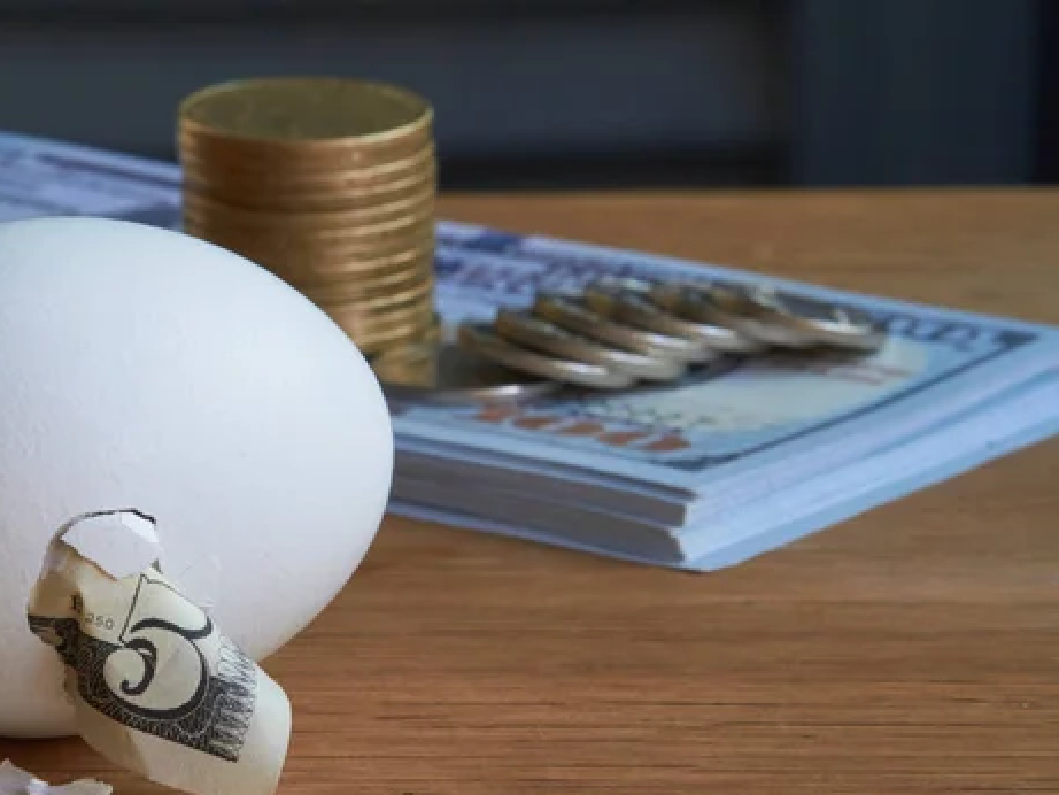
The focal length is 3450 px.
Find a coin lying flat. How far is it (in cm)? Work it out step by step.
Pixel: (538, 361)
Edge pixels: (458, 336), (635, 384)
Size in pixels = √((635 − 458)² + (384 − 336)²) = 183 px
Physical size ≈ 2.0 cm
Depth = focal length × physical size ÷ size in pixels = 3450 × 2.0 ÷ 183 = 37.7 cm
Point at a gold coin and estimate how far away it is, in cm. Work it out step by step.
Pixel: (308, 116)
Edge pixels: (180, 111), (430, 118)
Size in pixels = √((430 − 180)² + (118 − 111)²) = 250 px
Physical size ≈ 2.8 cm
Depth = focal length × physical size ÷ size in pixels = 3450 × 2.8 ÷ 250 = 38.6 cm
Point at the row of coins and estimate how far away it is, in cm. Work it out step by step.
Pixel: (616, 338)
Edge pixels: (377, 371), (864, 315)
Size in pixels = √((864 − 377)² + (371 − 315)²) = 490 px
Physical size ≈ 5.3 cm
Depth = focal length × physical size ÷ size in pixels = 3450 × 5.3 ÷ 490 = 37.3 cm
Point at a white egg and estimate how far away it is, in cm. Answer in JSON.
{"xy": [51, 440], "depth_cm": 28.2}
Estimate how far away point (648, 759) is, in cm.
29.8
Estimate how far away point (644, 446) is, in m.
0.351
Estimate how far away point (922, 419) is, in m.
0.363
